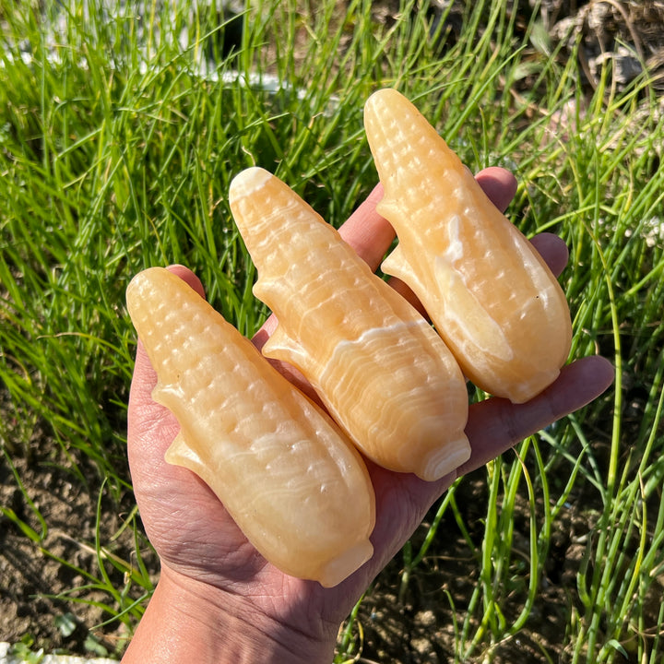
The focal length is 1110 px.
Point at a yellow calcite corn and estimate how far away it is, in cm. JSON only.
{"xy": [254, 436], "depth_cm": 36.2}
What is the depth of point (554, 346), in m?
0.375
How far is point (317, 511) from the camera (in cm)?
35.5
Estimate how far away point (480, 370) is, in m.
0.382
